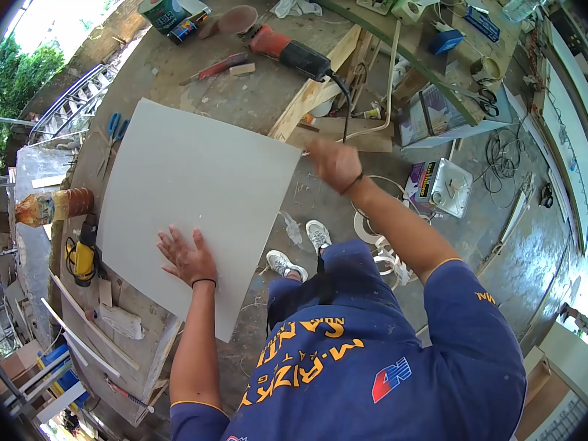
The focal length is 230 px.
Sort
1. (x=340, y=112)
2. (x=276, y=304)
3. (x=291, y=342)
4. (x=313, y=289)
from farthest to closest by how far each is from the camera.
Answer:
(x=340, y=112), (x=276, y=304), (x=313, y=289), (x=291, y=342)

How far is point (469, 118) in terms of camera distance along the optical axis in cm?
37.9

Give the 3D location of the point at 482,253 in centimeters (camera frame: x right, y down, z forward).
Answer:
(141.7, 25.2, 126.0)

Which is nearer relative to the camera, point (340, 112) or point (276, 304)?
point (276, 304)

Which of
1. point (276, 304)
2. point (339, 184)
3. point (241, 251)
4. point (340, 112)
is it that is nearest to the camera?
point (339, 184)

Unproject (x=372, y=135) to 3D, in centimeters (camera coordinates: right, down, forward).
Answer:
(45.1, -48.5, 118.3)

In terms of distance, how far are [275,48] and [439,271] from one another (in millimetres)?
507

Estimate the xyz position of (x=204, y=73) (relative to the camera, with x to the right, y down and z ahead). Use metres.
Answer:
(-0.214, -0.347, 0.425)

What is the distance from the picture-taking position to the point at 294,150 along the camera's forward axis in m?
0.420

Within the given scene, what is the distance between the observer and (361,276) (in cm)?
52.2

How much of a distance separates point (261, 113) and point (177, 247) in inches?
13.27

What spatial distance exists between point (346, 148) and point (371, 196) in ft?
0.316

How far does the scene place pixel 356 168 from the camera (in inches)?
15.63

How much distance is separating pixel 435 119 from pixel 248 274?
0.967 m

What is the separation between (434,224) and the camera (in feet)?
3.968

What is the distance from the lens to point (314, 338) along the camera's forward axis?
0.289 meters

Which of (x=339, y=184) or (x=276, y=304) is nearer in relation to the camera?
(x=339, y=184)

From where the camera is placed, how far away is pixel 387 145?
1.206 m

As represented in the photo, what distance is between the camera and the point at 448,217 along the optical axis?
1.228 meters

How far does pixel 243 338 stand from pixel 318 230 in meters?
0.946

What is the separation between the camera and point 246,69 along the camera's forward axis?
0.407m

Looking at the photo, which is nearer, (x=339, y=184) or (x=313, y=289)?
(x=339, y=184)

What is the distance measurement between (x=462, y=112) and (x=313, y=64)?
1.220ft
